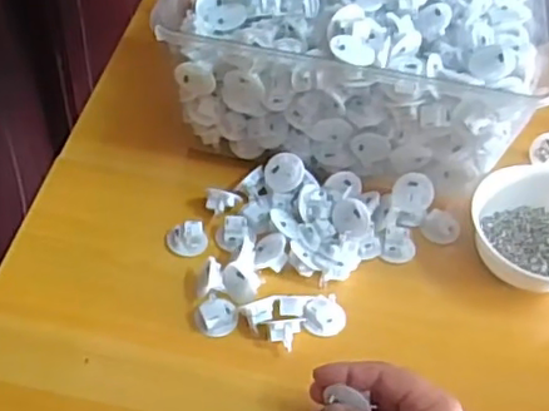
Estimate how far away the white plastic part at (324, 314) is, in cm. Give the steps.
Edges: (302, 316), (346, 316)
Physical span ≈ 3.5 cm
Apparent span = 346 − 302 = 44 px
Focal length ≈ 720 px
Depth = focal length × physical span ÷ apparent span = 720 × 3.5 ÷ 44 = 57.3 cm
